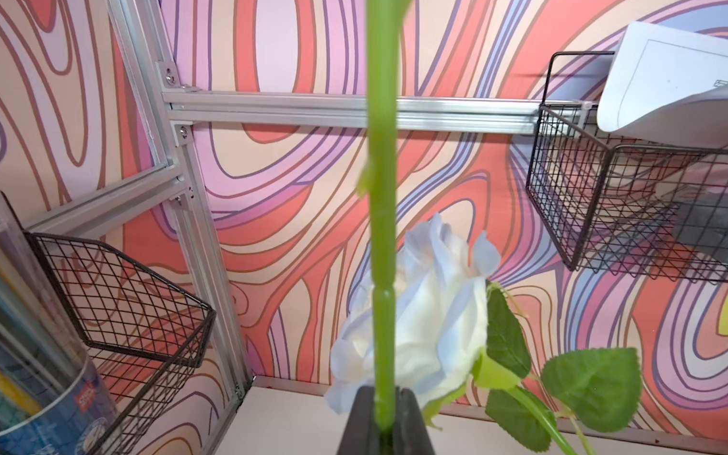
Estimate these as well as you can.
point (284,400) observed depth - 22.6 in
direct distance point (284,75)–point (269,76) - 0.8 in
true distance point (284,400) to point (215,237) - 11.4 in
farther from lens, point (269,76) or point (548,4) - point (269,76)
